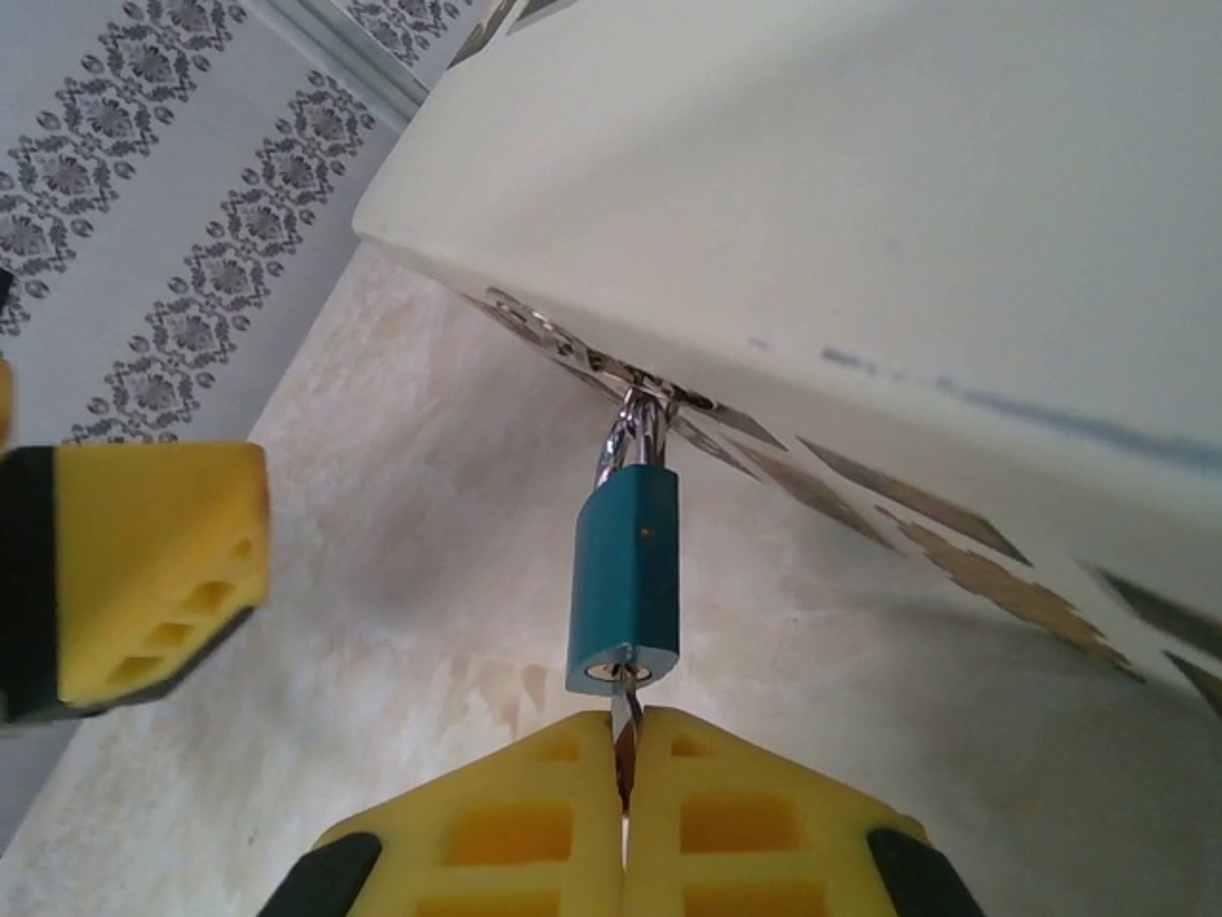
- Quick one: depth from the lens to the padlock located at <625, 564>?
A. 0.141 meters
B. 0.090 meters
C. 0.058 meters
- B
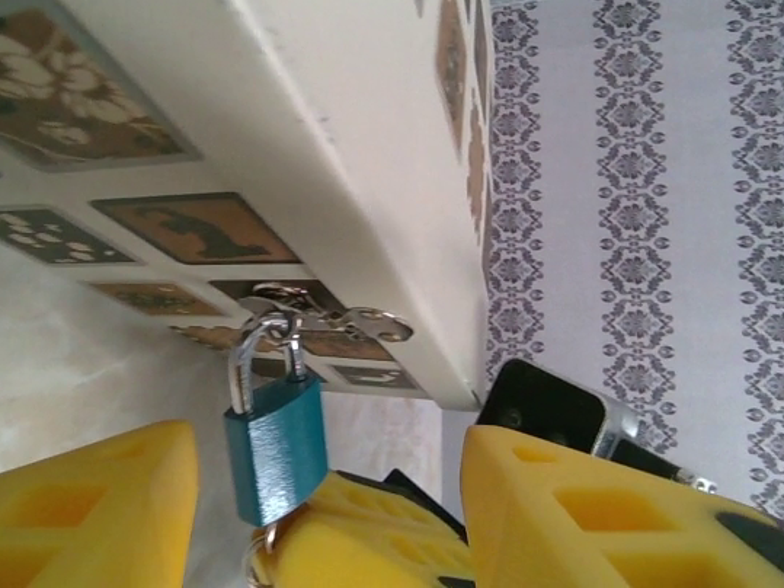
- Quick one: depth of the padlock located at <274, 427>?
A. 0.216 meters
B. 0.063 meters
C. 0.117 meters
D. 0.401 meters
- C
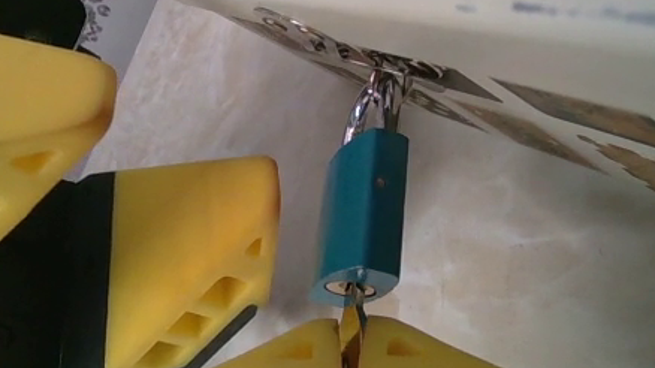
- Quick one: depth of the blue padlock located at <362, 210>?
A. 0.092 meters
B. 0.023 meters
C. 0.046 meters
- A
